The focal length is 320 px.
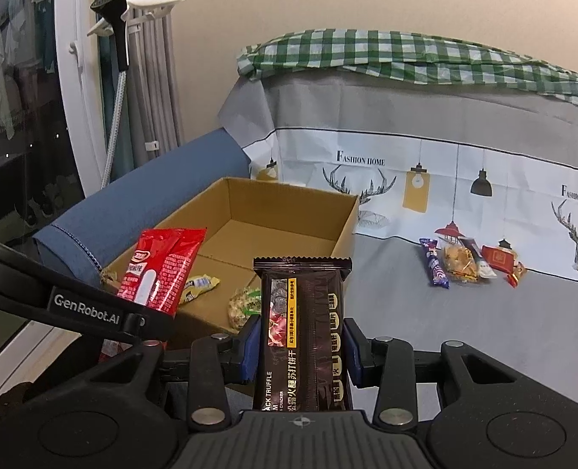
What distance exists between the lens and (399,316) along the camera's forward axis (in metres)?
0.46

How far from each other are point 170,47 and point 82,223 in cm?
92.0

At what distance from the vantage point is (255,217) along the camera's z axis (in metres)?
0.65

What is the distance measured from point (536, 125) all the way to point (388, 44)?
1.425 feet

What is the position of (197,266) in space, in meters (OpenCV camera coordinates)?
(-0.162, 0.056, 0.549)

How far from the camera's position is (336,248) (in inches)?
16.17

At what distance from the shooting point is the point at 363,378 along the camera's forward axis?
0.296ft

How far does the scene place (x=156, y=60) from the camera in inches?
37.73

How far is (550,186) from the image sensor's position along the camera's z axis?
0.58 m

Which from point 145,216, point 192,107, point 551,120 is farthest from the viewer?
point 192,107

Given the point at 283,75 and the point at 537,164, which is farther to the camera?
the point at 283,75

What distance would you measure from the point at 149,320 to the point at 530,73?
920 millimetres

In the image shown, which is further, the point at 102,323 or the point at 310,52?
the point at 310,52

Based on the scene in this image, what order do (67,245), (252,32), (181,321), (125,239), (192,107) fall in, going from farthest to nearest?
(192,107)
(252,32)
(125,239)
(67,245)
(181,321)

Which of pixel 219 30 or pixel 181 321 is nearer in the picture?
pixel 181 321

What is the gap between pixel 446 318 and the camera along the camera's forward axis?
452 millimetres

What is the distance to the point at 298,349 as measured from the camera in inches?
4.65

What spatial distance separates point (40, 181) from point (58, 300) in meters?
1.52

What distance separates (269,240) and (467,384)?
55.7 cm

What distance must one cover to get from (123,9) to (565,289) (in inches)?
49.92

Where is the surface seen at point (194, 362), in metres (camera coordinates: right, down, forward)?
(-0.026, 0.035, 0.080)

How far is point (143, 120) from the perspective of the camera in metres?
0.93

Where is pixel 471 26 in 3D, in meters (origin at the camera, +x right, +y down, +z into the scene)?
(0.503, -0.601, 0.648)
